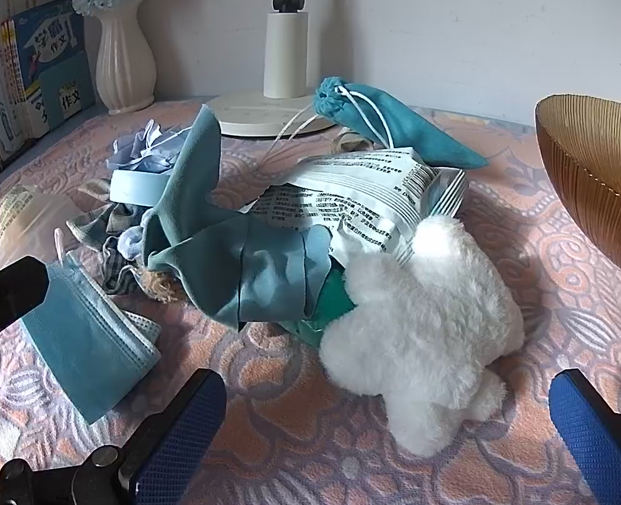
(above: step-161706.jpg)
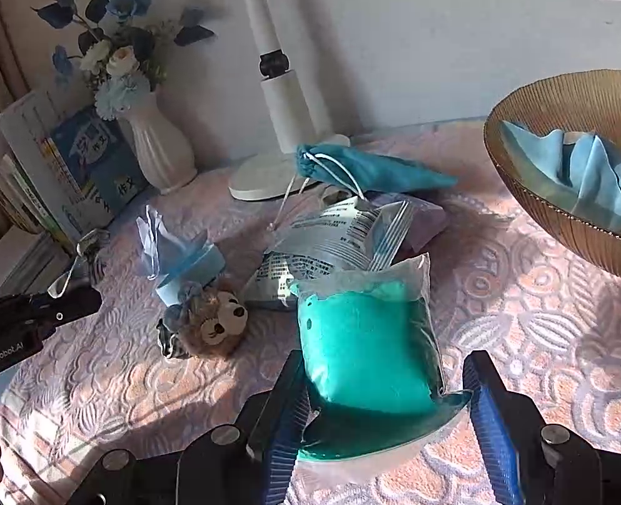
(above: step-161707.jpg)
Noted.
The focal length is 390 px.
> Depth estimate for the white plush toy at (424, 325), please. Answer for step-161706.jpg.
5.1in
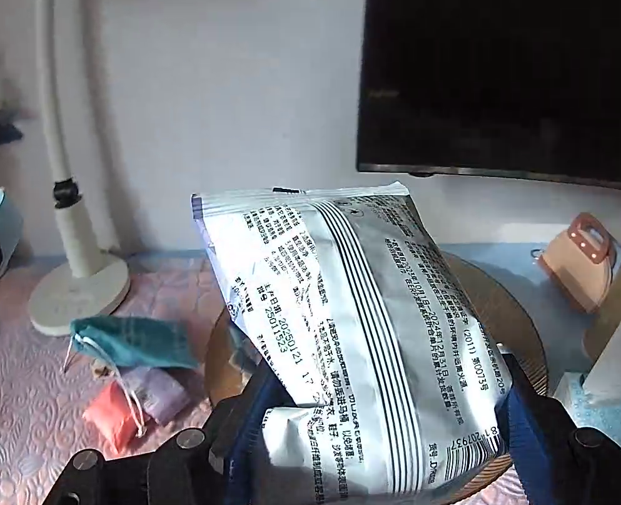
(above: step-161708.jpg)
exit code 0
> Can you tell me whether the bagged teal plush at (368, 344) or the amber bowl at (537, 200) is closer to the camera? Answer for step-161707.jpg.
the bagged teal plush
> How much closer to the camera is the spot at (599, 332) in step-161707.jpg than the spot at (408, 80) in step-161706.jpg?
10.8in
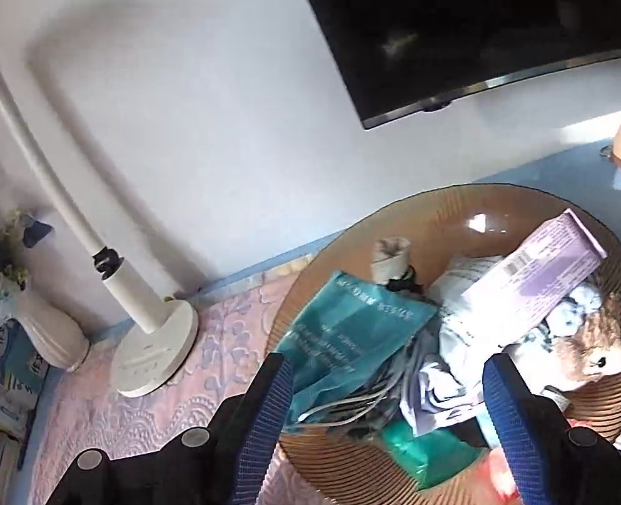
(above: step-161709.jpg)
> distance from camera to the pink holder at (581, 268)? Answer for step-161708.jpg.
15.3in
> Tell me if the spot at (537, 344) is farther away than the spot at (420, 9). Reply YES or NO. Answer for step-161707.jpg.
NO
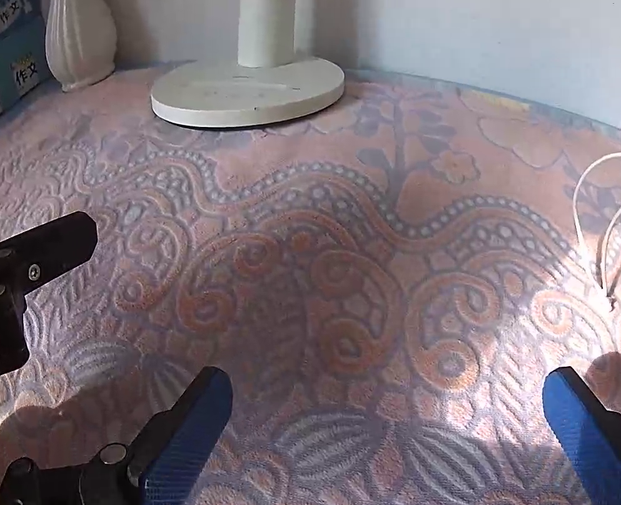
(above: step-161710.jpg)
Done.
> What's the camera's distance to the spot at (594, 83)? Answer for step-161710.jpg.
11.0in
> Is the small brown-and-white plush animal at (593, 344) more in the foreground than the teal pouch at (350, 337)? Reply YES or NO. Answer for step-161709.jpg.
YES
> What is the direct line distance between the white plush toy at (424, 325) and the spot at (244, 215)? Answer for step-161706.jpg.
4.6in
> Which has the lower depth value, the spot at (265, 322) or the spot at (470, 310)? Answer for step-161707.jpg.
the spot at (470, 310)
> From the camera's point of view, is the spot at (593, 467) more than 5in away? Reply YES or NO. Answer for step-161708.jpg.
NO
